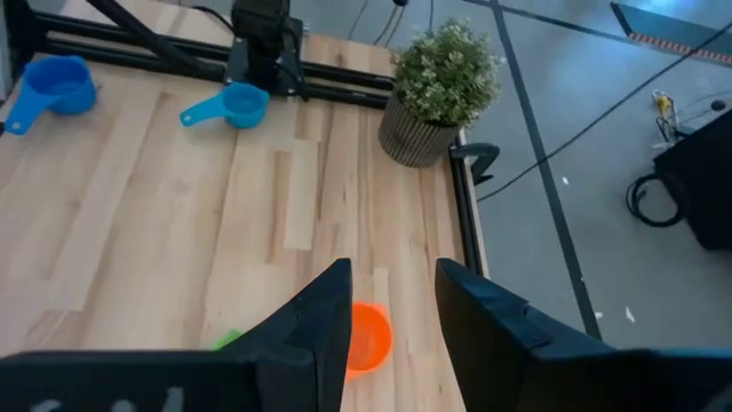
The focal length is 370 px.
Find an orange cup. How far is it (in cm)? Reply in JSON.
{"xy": [366, 335], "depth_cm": 49.0}
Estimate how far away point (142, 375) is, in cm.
3.5
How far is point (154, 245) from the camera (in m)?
0.504
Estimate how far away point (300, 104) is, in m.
0.689
